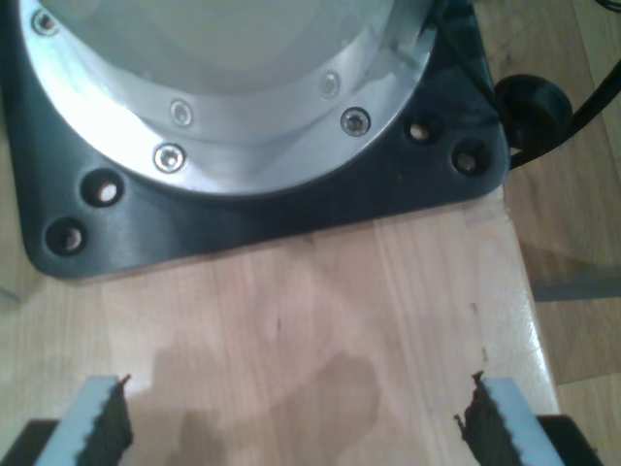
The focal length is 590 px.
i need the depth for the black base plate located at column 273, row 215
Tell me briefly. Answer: Looks like 177 mm.
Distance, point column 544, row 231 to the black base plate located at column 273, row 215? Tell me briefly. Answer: Estimated: 768 mm.
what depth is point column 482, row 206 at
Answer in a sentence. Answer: Its depth is about 184 mm.
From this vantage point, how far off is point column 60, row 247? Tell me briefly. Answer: Around 176 mm.
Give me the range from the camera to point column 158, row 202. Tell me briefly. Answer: Roughly 177 mm from the viewpoint.
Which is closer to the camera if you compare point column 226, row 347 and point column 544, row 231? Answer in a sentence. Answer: The nearer one is point column 226, row 347.
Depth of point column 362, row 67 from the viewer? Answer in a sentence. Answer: I'd say 166 mm.
